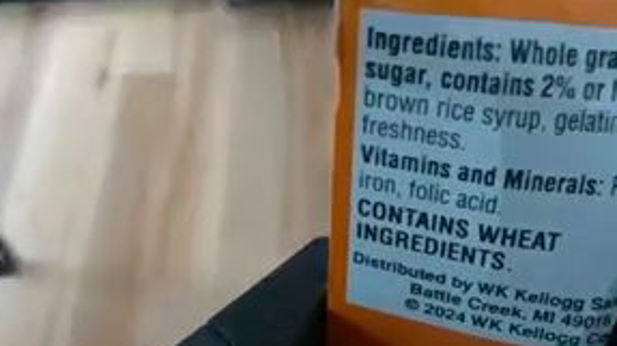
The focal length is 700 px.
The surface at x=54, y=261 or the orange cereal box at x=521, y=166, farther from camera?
surface at x=54, y=261
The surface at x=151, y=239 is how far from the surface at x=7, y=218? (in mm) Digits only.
93
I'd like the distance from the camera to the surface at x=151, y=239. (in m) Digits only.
0.429
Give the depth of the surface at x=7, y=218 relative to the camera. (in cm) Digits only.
44.7
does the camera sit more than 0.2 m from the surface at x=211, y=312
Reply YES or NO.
YES
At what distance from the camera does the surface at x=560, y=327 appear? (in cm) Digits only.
7.3
